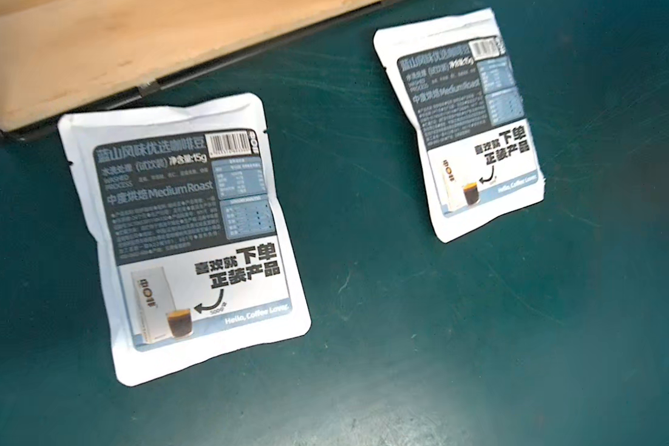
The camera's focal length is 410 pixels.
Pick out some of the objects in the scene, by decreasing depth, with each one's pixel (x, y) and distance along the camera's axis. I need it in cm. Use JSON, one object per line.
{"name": "white coffee packet", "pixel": [452, 77], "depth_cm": 24.9}
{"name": "white coffee packet", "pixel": [181, 209], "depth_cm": 20.4}

